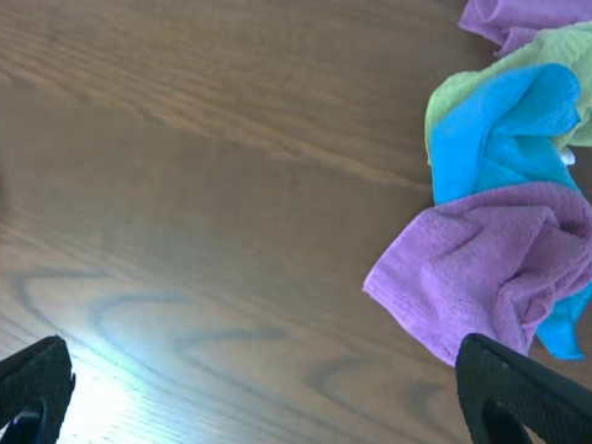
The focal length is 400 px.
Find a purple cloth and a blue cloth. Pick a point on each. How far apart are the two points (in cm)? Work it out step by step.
Purple cloth: pixel (496, 253), depth ≈ 34.8 cm
Blue cloth: pixel (492, 148), depth ≈ 38.2 cm
Difference across the image ≈ 9.9 cm
Depth difference = 38.2 - 34.8 = 3.4 cm
Distance = √(difference across the image² + depth difference²) = √(9.9² + 3.4²) = 10.5 cm
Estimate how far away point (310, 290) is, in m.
0.408
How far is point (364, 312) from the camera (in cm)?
40.0
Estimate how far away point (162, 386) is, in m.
0.396
